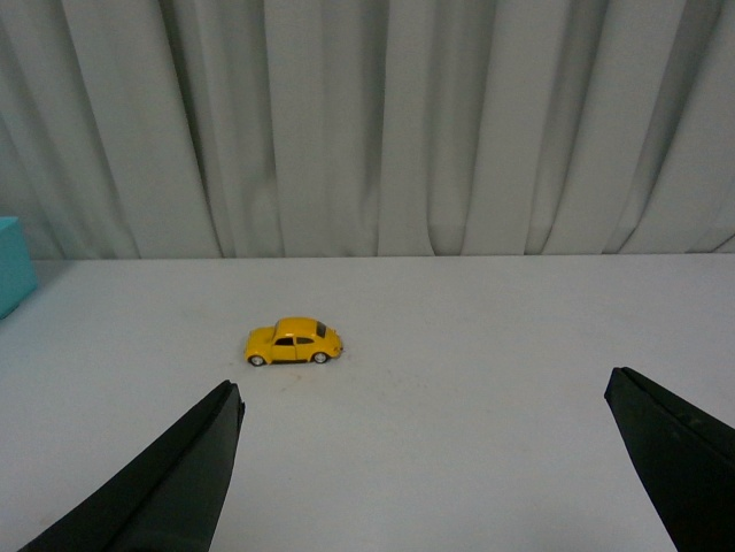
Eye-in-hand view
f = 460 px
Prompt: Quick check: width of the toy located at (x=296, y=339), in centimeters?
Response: 4.4 cm.

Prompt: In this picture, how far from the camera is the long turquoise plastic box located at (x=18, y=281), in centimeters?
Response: 57.5 cm.

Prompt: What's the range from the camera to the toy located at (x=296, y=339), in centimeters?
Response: 44.5 cm.

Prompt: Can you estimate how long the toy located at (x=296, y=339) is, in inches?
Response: 3.7 in.

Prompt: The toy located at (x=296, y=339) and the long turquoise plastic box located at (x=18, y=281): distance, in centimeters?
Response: 40.1 cm.

